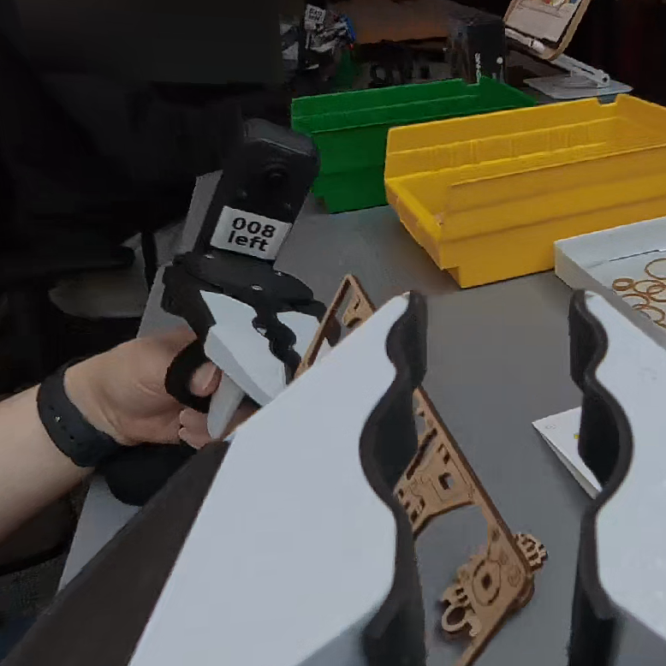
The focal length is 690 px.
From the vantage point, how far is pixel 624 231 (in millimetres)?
595

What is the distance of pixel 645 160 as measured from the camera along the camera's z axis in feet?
1.870

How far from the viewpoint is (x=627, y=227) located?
59.3 centimetres

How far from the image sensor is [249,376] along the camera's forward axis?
0.315 meters

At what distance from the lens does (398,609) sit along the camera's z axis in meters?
0.071

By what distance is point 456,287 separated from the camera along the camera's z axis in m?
0.621

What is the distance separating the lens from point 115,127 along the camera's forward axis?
107.6cm
